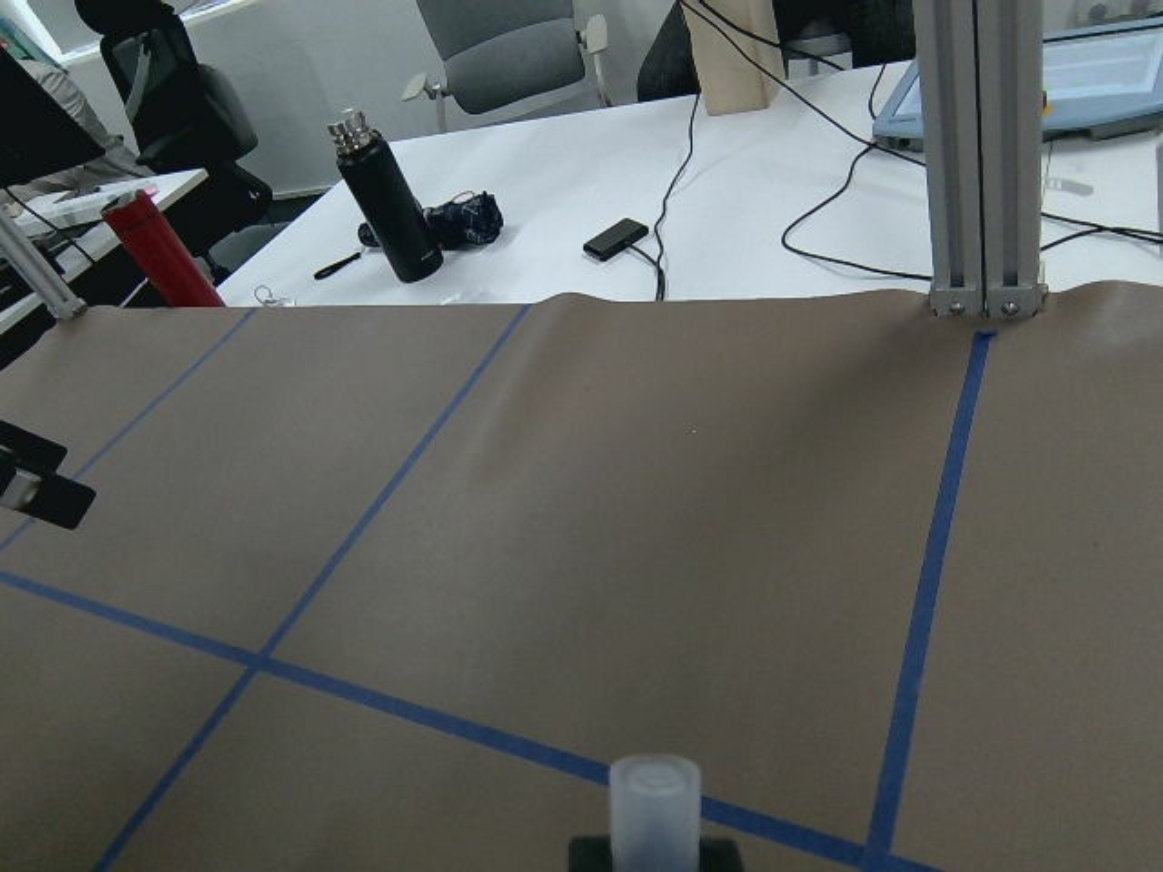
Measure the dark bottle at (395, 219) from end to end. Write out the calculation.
Actual size ≈ 22.7 cm
Opposite edges: (343, 117), (425, 277)
Apparent size = √((425 − 343)² + (277 − 117)²) = 180 px
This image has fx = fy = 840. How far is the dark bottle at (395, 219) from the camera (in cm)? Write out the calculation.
Depth = focal length × actual size ÷ apparent size = 840 × 22.7 ÷ 180 = 105.9 cm
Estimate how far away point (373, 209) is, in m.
1.09
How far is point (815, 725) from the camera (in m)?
0.41
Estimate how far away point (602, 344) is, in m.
0.70
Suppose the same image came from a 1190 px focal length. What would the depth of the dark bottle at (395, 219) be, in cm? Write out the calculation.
Depth = focal length × actual size ÷ apparent size = 1190 × 22.7 ÷ 180 = 150.1 cm
